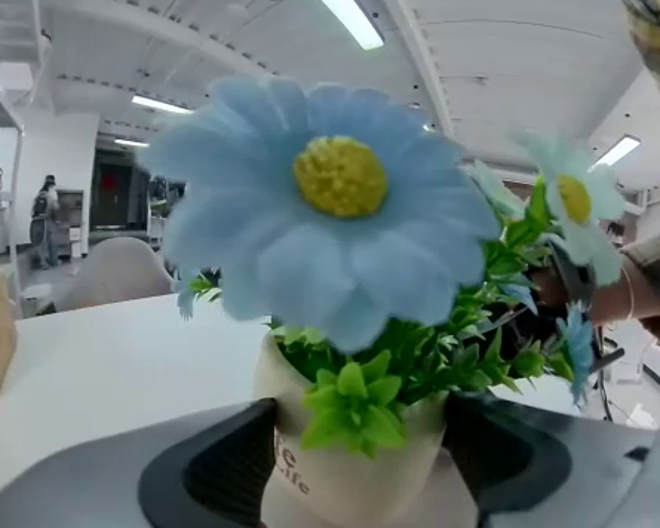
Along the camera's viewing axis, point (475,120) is 2.6 m out.
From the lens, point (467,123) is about 2.8 m away.
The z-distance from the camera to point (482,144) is 3.2 m.
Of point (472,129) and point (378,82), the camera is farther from point (472,129).
